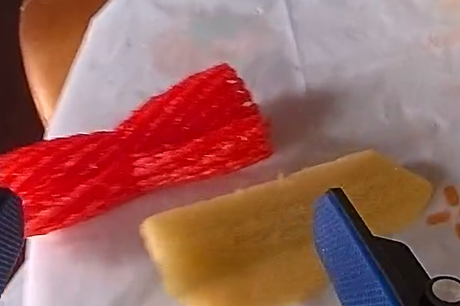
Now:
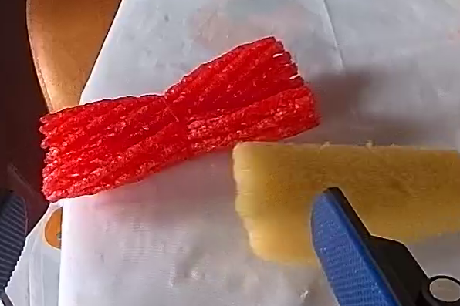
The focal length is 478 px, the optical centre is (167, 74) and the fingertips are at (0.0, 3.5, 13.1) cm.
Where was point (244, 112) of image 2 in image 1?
[190, 146]
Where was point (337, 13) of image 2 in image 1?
[302, 29]
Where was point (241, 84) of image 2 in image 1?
[189, 116]
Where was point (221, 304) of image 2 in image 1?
out of view
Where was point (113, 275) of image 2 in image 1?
out of view
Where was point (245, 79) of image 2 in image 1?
[194, 111]
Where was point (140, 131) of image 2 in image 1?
[88, 170]
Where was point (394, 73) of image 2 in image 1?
[359, 91]
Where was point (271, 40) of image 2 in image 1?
[223, 67]
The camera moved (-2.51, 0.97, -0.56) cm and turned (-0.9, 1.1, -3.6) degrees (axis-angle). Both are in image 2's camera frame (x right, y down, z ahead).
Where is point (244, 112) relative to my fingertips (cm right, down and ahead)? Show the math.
In image 1: (190, 146)
Lens distortion: small
Corrected for the turn = (190, 146) rotated by (0.9, -1.1, 3.6) degrees = (176, 139)
Disparity in x = 176 - 244 = -68 px
Pixels from centre = 176 - 167 = 9 px
Depth = (focal length * move right - pixels from centre * move ahead) / disparity = (478 * (-2.51) - 9 * (-0.56)) / (-68) = (-1199.78 - (-5.04)) / (-68) = -1194.74 / (-68) = 17.6 cm
Right of the camera = (x - centre x) * depth / focal length = (244 - 167) * 17.6 / 478 = 2.8 cm
Down from the camera = (y - centre y) * depth / focal length = (112 - 74) * 17.6 / 478 = 1.4 cm
Offset = (right, down, depth) - fingertips = (2.8, 1.4, 17.6) - (0.0, 3.5, 13.1) = (2.8, -2.1, 4.5) cm
Is that point where the fingertips would close? no
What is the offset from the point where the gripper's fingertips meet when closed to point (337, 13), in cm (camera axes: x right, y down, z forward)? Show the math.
In image 1: (302, 29)
Lens distortion: too large to triangulate
Estimated depth ~ 23.9 cm
Right of the camera ~ 9.0 cm
Down from the camera ~ -3.2 cm
Offset = (right, down, depth) - fingertips = (9.0, -3.2, 23.9) - (0.0, 3.5, 13.1) = (9.0, -6.7, 10.8) cm
Is that point where the fingertips would close? no
